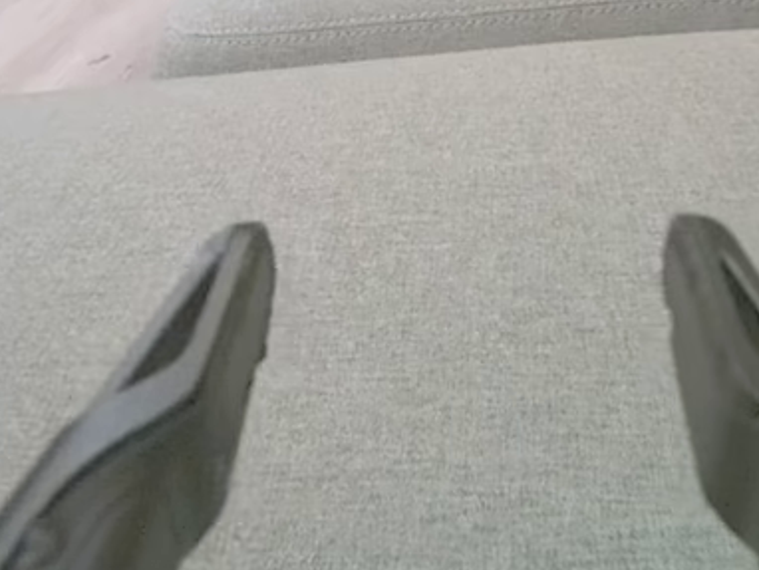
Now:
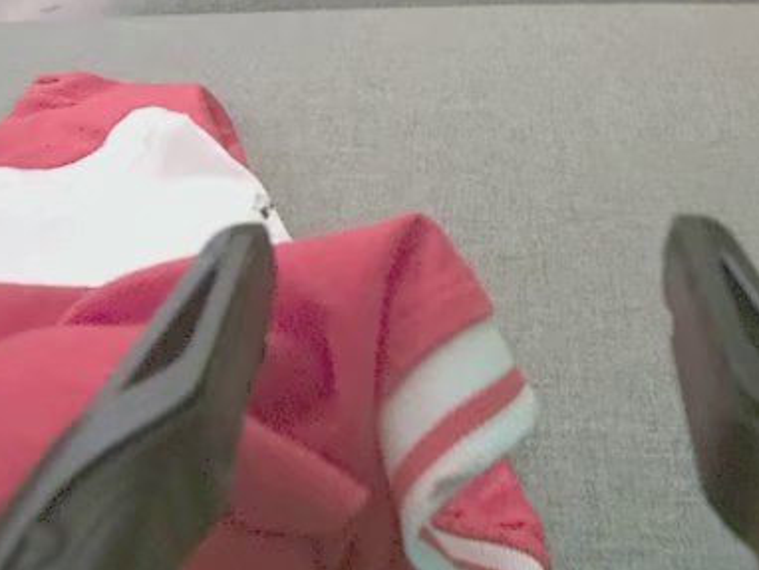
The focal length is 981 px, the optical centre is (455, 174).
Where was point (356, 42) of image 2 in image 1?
[408, 96]
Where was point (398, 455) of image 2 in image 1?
moved
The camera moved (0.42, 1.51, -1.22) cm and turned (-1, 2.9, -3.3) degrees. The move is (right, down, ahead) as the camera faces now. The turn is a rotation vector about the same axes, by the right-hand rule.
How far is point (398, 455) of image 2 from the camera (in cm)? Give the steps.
Match in image 1: it moved, so can't triangulate
Depth ≈ 12.5 cm
